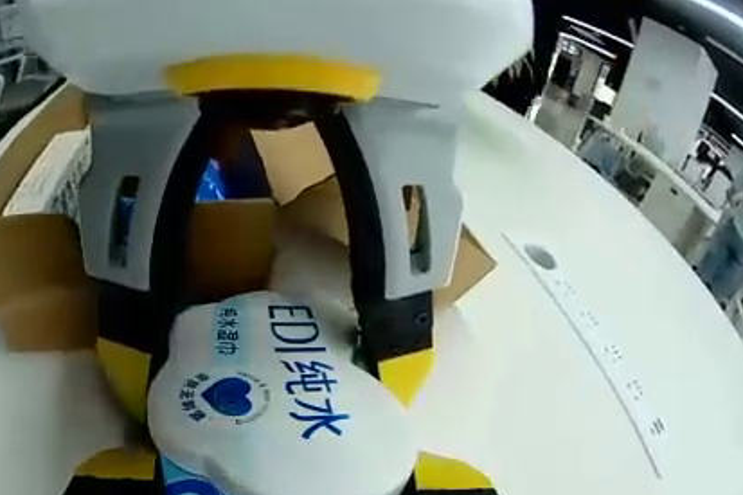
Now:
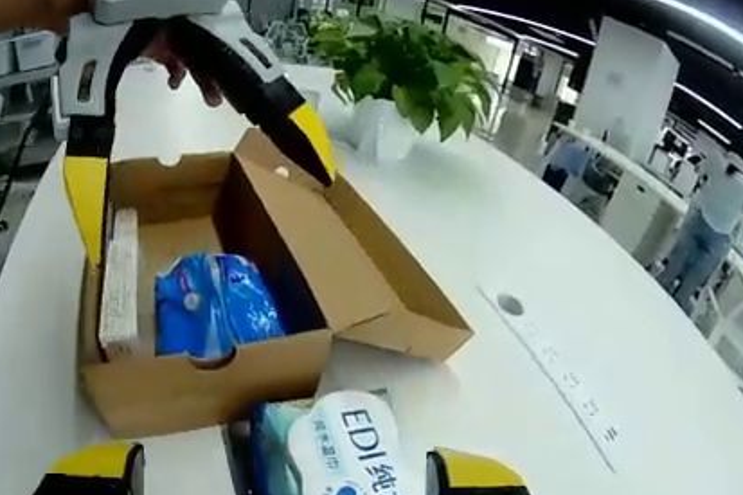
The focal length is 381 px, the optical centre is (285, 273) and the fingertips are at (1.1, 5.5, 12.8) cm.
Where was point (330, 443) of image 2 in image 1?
[234, 329]
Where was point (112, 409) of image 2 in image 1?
out of view
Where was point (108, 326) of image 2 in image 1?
[16, 204]
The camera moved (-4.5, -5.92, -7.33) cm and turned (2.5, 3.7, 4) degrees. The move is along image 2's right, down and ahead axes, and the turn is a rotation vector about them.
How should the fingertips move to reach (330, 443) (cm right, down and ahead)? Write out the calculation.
Match in image 1: (234, 329)
Lens distortion: small
With the camera's turn undone = (234, 329) rotated by (-2.5, -3.7, -4) degrees = (213, 351)
Disparity in x = 213 − 330 = -117 px
Pixels from centre = 213 − 285 = -72 px
Depth = (focal length × move right − pixels from centre × move ahead) ÷ disparity = (381 × (-4.5) − (-72) × (-7.33)) ÷ (-117) = (-1714.5 − 527.76) ÷ (-117) = -2242.26 ÷ (-117) = 19.2 cm
Right of the camera ≈ 2.4 cm
Down from the camera ≈ 9.2 cm
From the fingertips = (right, down, depth) − fingertips = (2.4, 9.2, 19.2) − (1.1, 5.5, 12.8) = (1.3, 3.7, 6.4) cm
Between the fingers? no
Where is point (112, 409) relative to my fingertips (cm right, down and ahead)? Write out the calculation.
Match in image 1: out of view, so can't triangulate
Depth ≈ 21.1 cm
Right of the camera ≈ -10.9 cm
Down from the camera ≈ 8.5 cm
From the fingertips = (right, down, depth) − fingertips = (-10.9, 8.5, 21.1) − (1.1, 5.5, 12.8) = (-12.0, 3.0, 8.3) cm
Between the fingers? no
